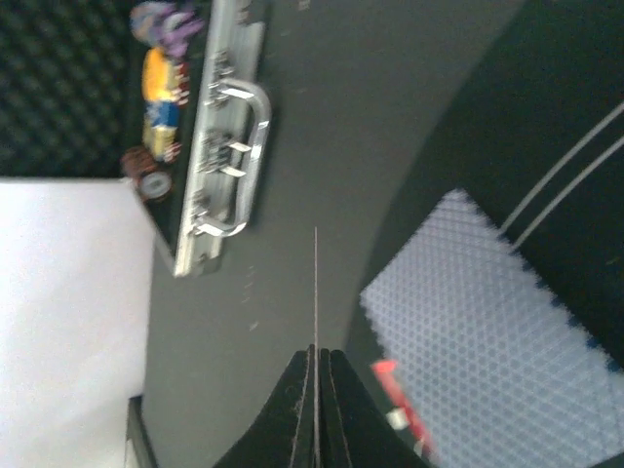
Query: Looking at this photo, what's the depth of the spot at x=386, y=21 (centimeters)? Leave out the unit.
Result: 16.4
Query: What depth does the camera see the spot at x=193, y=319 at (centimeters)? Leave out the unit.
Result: 37.2
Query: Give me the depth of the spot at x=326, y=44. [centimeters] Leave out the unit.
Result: 19.8
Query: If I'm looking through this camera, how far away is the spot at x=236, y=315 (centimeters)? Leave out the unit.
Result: 29.2
